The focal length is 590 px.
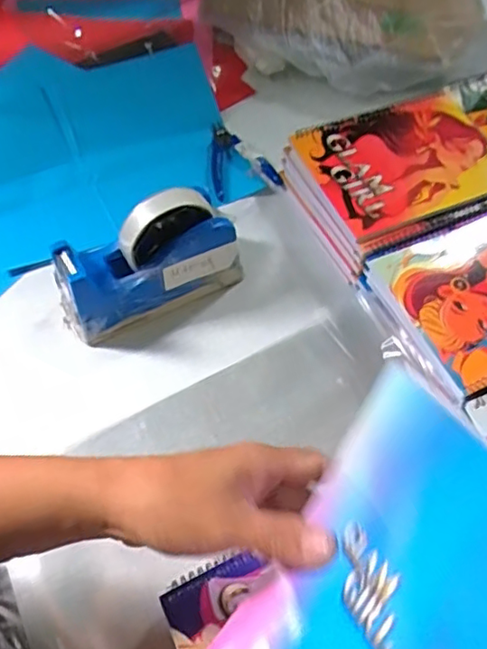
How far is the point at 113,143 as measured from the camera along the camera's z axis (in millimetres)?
659

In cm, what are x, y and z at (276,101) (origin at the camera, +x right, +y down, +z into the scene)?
(4.1, -27.2, 72.2)

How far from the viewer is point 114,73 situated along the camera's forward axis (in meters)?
0.68

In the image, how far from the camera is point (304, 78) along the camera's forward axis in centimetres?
72.6

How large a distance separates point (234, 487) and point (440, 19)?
572 millimetres

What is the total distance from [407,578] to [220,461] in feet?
0.39

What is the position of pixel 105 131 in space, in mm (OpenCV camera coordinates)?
(-151, -212, 661)

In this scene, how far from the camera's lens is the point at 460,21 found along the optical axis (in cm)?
63.1

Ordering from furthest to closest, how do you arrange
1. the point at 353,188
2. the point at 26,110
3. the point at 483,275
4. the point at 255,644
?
the point at 26,110 → the point at 353,188 → the point at 483,275 → the point at 255,644

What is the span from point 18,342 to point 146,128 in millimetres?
276

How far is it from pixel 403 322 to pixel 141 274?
228 mm

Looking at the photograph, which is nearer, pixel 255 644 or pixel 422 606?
pixel 422 606

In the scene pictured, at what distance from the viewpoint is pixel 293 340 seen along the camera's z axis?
1.798ft

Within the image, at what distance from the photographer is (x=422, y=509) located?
0.23 metres

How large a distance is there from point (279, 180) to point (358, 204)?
0.357ft

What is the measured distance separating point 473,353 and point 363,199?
0.18 meters

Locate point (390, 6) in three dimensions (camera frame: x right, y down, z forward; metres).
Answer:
(0.177, -0.381, 0.703)

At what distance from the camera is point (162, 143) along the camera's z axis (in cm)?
66.8

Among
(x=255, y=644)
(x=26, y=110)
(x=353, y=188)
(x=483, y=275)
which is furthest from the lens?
(x=26, y=110)

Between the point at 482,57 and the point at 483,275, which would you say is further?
the point at 482,57

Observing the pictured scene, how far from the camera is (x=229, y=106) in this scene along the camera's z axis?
2.327ft

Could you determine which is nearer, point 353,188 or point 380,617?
point 380,617

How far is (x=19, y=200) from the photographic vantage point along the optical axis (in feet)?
2.07
